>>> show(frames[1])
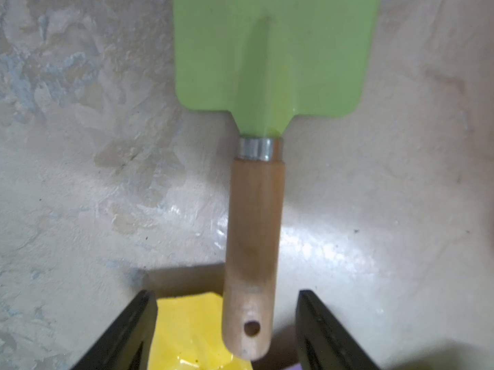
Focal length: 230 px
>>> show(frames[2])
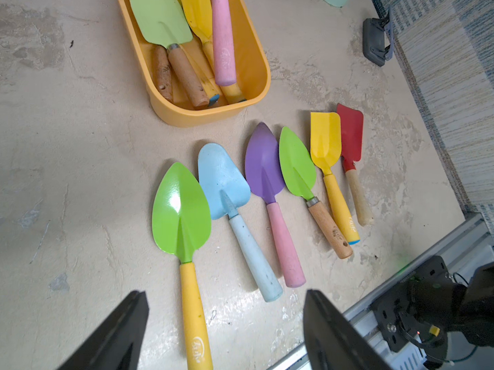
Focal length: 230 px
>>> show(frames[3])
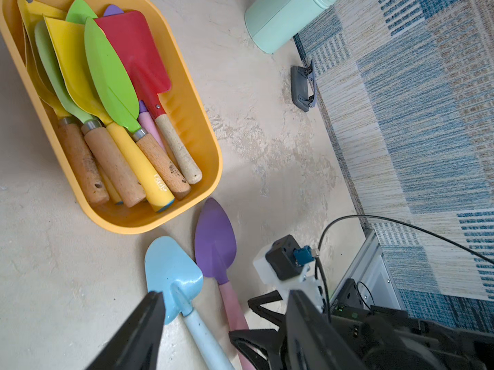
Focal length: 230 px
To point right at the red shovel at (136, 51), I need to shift 10.8 cm to the left and 8.4 cm up.
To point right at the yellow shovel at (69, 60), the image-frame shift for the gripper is up.
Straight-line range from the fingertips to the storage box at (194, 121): 23.5 cm.
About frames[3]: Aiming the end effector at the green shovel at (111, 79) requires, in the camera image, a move up.
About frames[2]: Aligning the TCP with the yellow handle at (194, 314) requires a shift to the left.
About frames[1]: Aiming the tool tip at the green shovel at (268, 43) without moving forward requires 1.6 cm to the right and 8.9 cm up.
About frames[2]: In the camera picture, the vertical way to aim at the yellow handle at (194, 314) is down.
